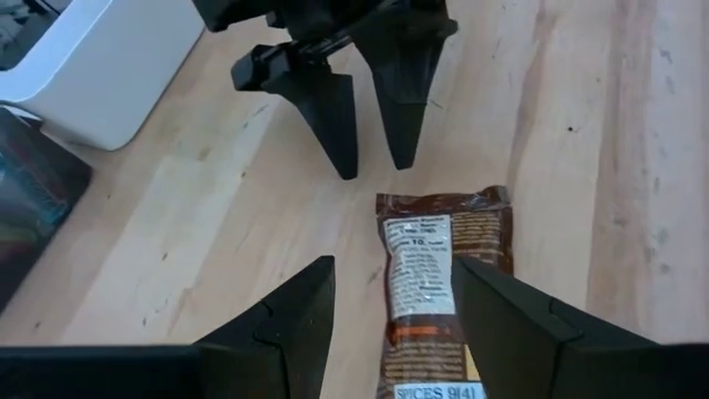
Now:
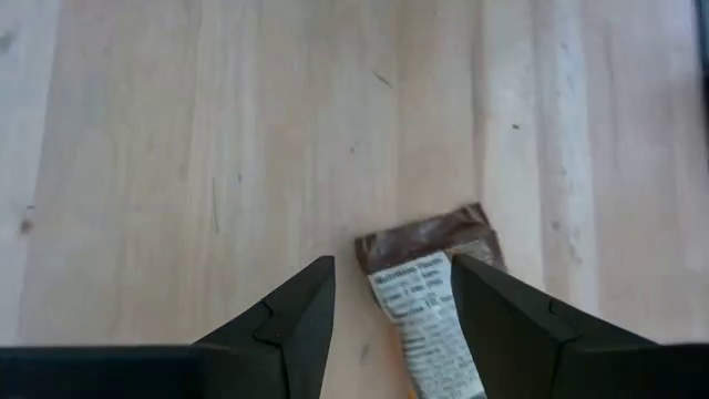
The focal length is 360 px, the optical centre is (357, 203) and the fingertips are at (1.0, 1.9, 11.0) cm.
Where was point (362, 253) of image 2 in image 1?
[381, 204]
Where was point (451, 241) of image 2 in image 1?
[458, 207]
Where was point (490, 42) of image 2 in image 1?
[550, 65]
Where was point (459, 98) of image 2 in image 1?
[504, 109]
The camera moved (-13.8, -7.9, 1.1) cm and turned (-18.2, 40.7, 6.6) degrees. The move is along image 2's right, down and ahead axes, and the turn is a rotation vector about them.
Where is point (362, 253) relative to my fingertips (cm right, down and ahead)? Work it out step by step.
In image 1: (381, 204)
Lens distortion: small
With the camera's turn undone = (381, 204) rotated by (18.2, -40.7, -6.6) degrees = (68, 80)
Parallax in x = 68 - 362 = -294 px
Pixels from centre = 68 - 357 = -289 px
Depth = (focal length * move right - pixels from centre * move ahead) / parallax = (360 * (-13.8) - (-289) * 1.1) / (-294) = (-4968 - (-317.9)) / (-294) = -4650.1 / (-294) = 15.8 cm
Right of the camera = (x - centre x) * depth / focal length = (362 - 357) * 15.8 / 360 = 0.2 cm
Down from the camera = (y - centre y) * depth / focal length = (253 - 203) * 15.8 / 360 = 2.2 cm
Offset = (right, down, depth) - fingertips = (0.2, 2.2, 15.8) - (1.0, 1.9, 11.0) = (-0.8, 0.3, 4.8) cm
If I closed now, would that point be between the fingertips? no
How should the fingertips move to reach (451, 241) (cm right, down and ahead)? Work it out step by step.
In image 1: (458, 207)
Lens distortion: small
With the camera's turn undone = (458, 207) rotated by (18.2, -40.7, -6.6) degrees = (177, 83)
Parallax in x = 177 - 451 = -274 px
Pixels from centre = 177 - 357 = -180 px
Depth = (focal length * move right - pixels from centre * move ahead) / parallax = (360 * (-13.8) - (-180) * 1.1) / (-274) = (-4968 - (-198)) / (-274) = -4770 / (-274) = 17.4 cm
Right of the camera = (x - centre x) * depth / focal length = (451 - 357) * 17.4 / 360 = 4.5 cm
Down from the camera = (y - centre y) * depth / focal length = (241 - 203) * 17.4 / 360 = 1.8 cm
Offset = (right, down, depth) - fingertips = (4.5, 1.8, 17.4) - (1.0, 1.9, 11.0) = (3.5, -0.1, 6.4) cm
If I closed now, would that point be between the fingertips? no
